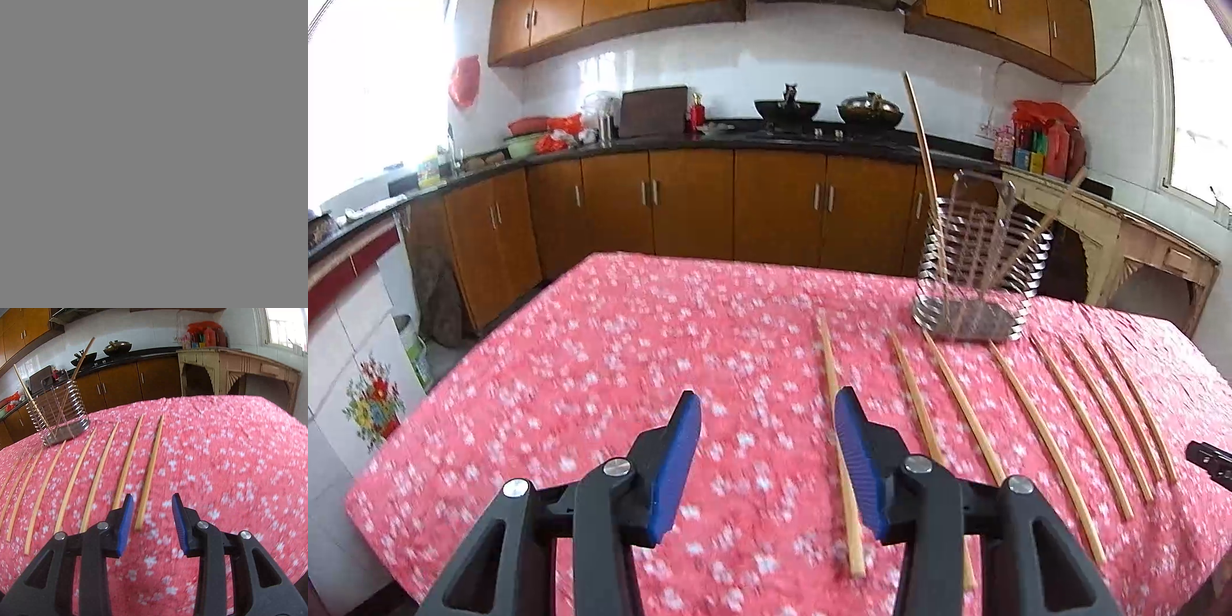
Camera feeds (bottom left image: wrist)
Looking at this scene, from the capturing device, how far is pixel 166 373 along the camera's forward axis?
3.958ft

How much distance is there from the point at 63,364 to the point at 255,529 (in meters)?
2.222

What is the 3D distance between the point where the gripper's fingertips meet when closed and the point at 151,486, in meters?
0.049

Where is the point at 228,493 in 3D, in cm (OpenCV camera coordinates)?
(8.8, 3.7, 15.2)

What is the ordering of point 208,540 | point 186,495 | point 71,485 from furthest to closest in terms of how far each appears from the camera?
point 71,485 → point 186,495 → point 208,540

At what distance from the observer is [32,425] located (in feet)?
4.130

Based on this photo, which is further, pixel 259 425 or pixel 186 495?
pixel 259 425

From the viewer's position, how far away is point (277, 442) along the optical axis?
0.209 metres

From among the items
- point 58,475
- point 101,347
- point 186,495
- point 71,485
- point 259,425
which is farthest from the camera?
point 101,347

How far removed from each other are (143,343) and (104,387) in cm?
84.9

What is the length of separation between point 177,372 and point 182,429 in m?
1.254

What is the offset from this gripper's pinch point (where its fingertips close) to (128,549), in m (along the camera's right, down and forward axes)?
(-0.024, 0.048, -0.008)

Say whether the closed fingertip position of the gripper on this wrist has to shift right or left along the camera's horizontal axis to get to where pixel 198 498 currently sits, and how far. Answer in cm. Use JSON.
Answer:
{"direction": "right", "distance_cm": 5.0}

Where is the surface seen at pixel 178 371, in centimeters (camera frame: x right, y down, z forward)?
(23.7, -88.5, 120.4)

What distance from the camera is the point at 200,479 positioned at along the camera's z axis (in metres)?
0.174

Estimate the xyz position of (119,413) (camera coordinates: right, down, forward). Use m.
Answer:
(-0.092, -0.128, 0.366)

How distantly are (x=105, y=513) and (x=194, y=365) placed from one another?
140.4 centimetres

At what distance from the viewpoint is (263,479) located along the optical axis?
0.512 ft

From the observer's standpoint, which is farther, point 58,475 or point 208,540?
point 58,475

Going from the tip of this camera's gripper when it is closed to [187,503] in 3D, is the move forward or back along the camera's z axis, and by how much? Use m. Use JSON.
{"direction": "forward", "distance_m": 0.024}

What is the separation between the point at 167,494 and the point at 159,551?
66 mm

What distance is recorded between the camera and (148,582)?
0.096m

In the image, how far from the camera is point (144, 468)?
0.665ft

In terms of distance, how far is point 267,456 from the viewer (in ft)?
0.610

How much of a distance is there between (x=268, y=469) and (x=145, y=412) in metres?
0.297

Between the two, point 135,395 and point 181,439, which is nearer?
point 181,439

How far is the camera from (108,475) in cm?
20.0
